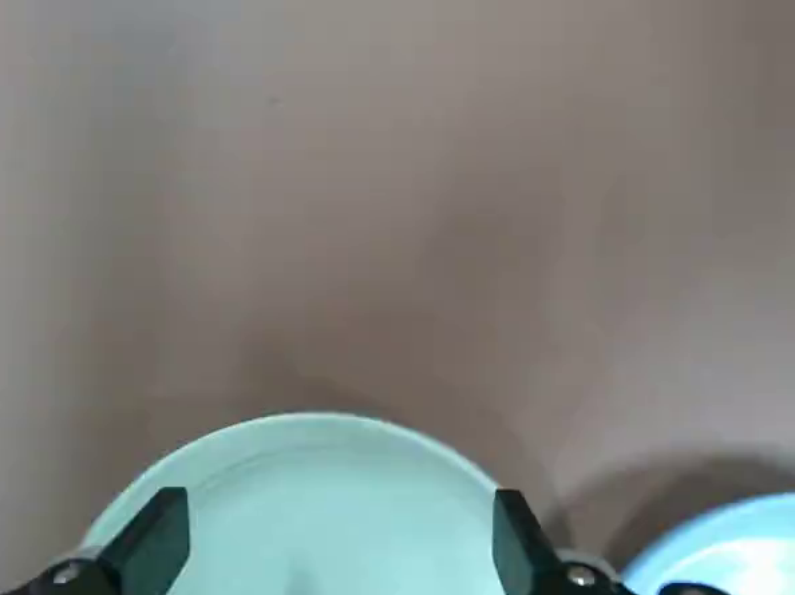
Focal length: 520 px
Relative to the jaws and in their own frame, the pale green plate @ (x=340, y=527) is 0.6cm to the left, 3.9cm down and 5.4cm forward.
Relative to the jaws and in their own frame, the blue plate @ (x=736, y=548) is 17.3cm to the right, 5.9cm down and 7.4cm forward.
